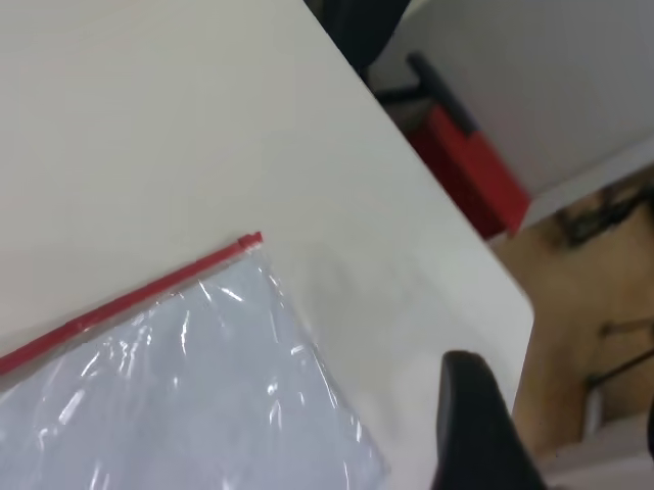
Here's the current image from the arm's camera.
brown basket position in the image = no brown basket in this image
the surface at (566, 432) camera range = 2.24 m
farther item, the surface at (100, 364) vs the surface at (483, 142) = the surface at (483, 142)
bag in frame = yes
